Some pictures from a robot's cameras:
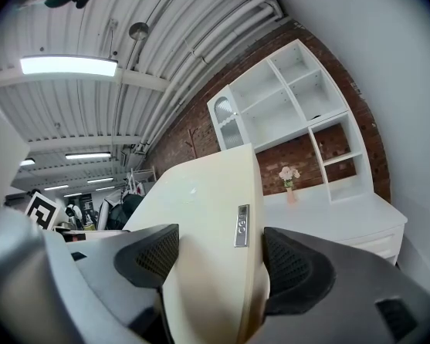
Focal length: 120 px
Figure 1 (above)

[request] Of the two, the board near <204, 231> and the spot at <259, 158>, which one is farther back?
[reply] The spot at <259, 158>
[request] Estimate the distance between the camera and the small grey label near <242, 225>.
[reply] 8.5 centimetres
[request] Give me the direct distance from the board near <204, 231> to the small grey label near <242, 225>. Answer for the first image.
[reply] 3.4 centimetres
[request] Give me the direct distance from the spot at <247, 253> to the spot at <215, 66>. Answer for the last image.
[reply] 186.3 centimetres
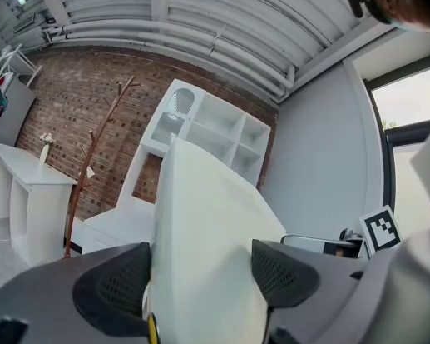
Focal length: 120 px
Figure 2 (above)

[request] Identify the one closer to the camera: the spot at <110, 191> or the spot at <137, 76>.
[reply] The spot at <110, 191>
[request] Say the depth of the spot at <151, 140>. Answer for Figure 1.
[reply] 262.8 centimetres
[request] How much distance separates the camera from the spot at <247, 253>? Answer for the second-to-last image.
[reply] 6.7 centimetres
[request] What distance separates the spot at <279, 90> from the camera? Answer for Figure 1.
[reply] 64.1 centimetres
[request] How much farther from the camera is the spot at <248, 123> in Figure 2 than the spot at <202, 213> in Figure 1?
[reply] 110.3 centimetres
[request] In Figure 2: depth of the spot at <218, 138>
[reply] 107.9 centimetres
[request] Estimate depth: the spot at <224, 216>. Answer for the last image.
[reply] 11.3 centimetres
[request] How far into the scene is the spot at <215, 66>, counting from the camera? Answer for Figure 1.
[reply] 123.5 centimetres
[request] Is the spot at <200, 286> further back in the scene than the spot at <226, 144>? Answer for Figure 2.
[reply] No
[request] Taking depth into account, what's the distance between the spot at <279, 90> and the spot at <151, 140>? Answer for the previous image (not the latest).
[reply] 282.0 centimetres
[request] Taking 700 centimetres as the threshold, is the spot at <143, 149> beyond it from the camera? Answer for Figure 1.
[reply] No
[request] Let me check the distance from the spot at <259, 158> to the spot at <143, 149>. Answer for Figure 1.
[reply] 313.8 centimetres
